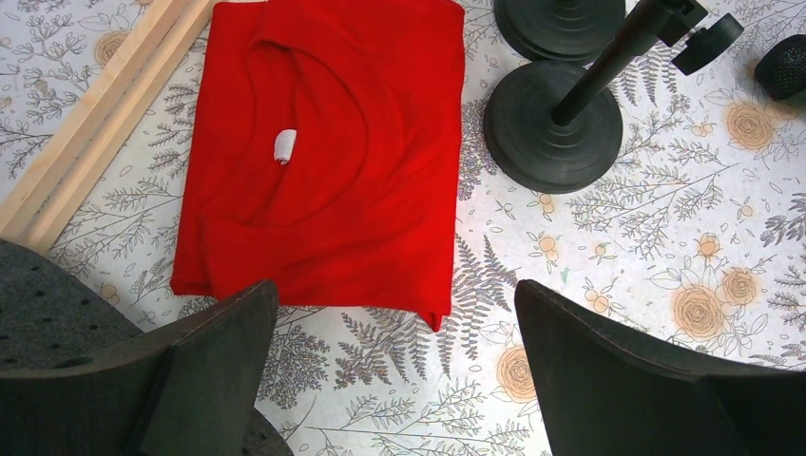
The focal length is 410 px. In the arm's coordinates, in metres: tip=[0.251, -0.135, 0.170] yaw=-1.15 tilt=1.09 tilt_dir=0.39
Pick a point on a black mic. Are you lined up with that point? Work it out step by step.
Black mic: at (781, 66)
Spot straight below the gripper: (390, 302)
Error right in the picture ≈ 0.310 m
Error up in the picture ≈ 0.188 m
Picture right, in the arm's axes = (cos(yaw), sin(yaw)) = (cos(-1.15), sin(-1.15)) = (0.408, -0.913)
Picture up, in the arm's axes = (-sin(yaw), cos(yaw)) = (0.913, 0.408)
Move = error right · picture right + error up · picture up = 0.310 · (0.408, -0.913) + 0.188 · (0.913, 0.408) = (0.298, -0.206) m
Goal = tip + move = (0.251, -0.135) + (0.298, -0.206) = (0.549, -0.341) m
Length of the move = √(0.298² + (-0.206)²) = 0.362 m
Lined up (within 0.02 m)? 0.362 ≥ 0.02, so no
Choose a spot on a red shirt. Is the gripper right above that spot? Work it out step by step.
Red shirt: at (339, 70)
Spot straight below the gripper: (390, 302)
Error right in the picture ≈ -0.040 m
Error up in the picture ≈ 0.169 m
Picture right, in the arm's axes = (cos(yaw), sin(yaw)) = (cos(-1.15), sin(-1.15)) = (0.408, -0.913)
Picture up, in the arm's axes = (-sin(yaw), cos(yaw)) = (0.913, 0.408)
Move = error right · picture right + error up · picture up = -0.040 · (0.408, -0.913) + 0.169 · (0.913, 0.408) = (0.138, 0.105) m
Goal = tip + move = (0.251, -0.135) + (0.138, 0.105) = (0.389, -0.030) m
Length of the move = √(0.138² + 0.105²) = 0.173 m
Lined up (within 0.02 m)? 0.173 ≥ 0.02, so no
